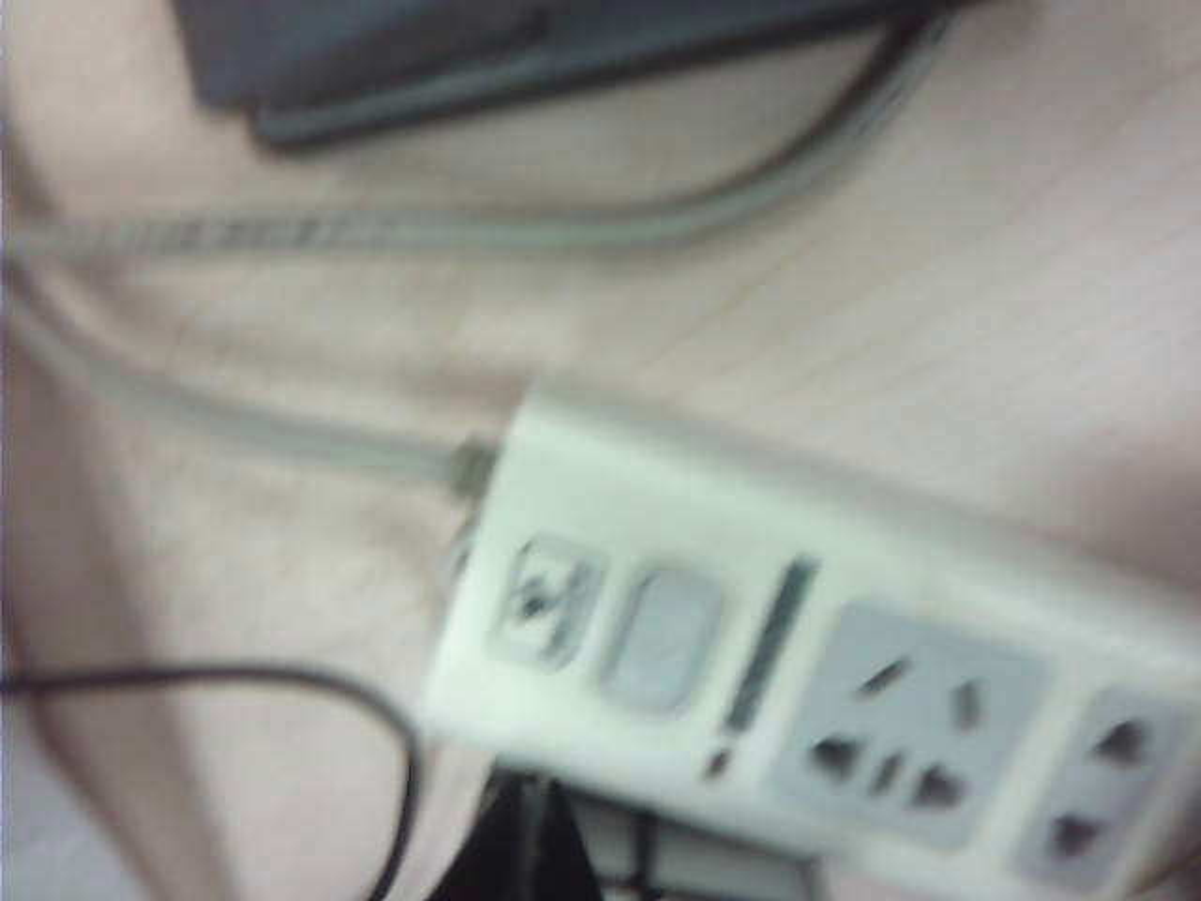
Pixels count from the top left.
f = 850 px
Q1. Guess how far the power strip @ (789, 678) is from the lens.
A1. approximately 12.9 cm

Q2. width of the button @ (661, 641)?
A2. approximately 1.4 cm

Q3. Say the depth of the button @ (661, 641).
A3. approximately 12.8 cm

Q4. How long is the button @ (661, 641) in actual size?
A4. approximately 2.3 cm

